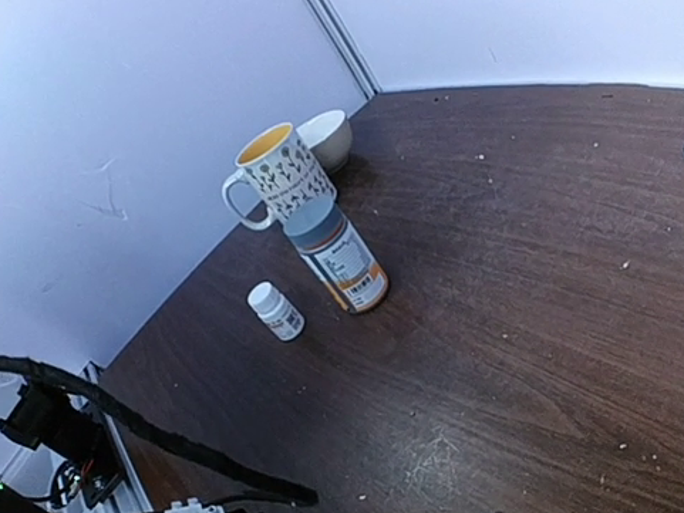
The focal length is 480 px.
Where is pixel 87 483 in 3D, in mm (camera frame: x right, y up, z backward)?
(-307, -263, -474)

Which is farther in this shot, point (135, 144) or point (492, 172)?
point (135, 144)

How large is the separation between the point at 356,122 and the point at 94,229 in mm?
467

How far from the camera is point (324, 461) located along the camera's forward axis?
0.35 meters

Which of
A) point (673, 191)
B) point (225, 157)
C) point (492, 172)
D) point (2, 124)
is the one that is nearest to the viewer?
point (673, 191)

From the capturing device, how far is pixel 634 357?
0.908 ft

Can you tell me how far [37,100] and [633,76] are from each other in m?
0.82

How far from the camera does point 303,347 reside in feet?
1.54

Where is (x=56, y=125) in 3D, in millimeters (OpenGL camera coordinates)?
(-430, 200, -623)

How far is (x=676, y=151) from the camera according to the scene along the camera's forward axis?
0.38 metres

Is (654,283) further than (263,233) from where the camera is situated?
No

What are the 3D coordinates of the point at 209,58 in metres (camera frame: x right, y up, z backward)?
(-0.223, 0.331, -0.744)

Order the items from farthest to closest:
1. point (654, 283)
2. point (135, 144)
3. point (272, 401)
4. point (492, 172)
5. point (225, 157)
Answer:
point (225, 157)
point (135, 144)
point (492, 172)
point (272, 401)
point (654, 283)

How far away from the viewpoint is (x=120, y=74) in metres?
0.66

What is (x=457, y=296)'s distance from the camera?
16.12 inches

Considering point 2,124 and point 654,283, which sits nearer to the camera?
point 654,283

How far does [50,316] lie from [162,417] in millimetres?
310

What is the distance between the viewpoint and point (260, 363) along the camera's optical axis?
1.591 ft

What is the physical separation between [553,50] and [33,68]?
74.4 cm

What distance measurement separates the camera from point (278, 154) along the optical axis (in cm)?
56.9

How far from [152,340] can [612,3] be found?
75.4 centimetres

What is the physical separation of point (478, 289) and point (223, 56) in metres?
0.60

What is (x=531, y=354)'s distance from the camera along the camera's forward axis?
1.072 feet
